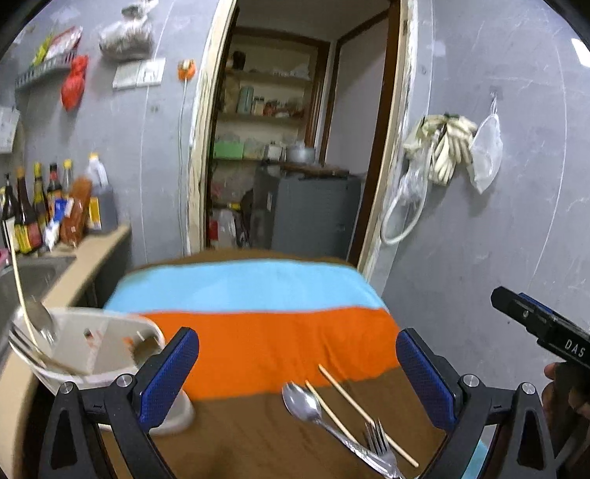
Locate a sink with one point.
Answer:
(38, 280)

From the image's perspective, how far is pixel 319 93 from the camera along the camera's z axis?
1742 millimetres

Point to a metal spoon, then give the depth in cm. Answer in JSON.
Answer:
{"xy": [303, 399], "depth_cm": 22.5}

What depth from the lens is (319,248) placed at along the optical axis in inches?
53.51

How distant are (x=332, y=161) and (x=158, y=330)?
1730 mm

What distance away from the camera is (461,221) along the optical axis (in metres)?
0.671

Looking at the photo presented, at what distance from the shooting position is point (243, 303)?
15.36 inches

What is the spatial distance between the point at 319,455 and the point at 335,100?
6.556ft

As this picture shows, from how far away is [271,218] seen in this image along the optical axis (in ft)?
4.028

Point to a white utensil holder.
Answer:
(87, 350)

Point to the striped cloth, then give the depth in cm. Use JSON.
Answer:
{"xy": [263, 340], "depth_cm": 32.2}

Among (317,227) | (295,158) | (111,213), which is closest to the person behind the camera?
(111,213)

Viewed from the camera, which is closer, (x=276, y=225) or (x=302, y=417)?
(x=302, y=417)

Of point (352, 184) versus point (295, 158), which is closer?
point (352, 184)

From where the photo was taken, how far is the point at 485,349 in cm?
51.8

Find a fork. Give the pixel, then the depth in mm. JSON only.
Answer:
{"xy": [378, 444], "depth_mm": 177}

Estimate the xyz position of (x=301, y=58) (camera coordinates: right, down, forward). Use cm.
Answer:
(5.5, -163.7, 170.9)

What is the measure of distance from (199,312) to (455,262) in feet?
2.578

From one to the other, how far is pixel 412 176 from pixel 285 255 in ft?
1.732

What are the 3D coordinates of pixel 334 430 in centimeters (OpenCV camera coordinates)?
(4.2, 20.5, 19.7)

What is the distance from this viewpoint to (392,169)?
864mm

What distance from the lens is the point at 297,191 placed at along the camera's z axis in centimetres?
117.2

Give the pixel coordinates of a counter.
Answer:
[89, 259]
